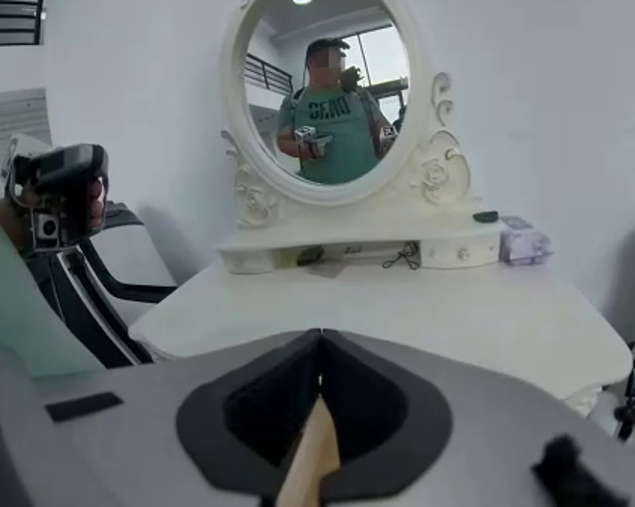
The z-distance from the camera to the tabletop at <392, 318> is 39 cm.
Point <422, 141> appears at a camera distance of 45 cm.
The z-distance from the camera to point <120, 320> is 60 cm.
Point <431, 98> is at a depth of 39 cm.
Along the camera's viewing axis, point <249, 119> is 57 cm out.
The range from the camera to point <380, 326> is 38 cm.
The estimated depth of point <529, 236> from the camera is 36 cm.
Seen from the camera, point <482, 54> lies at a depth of 31 cm.
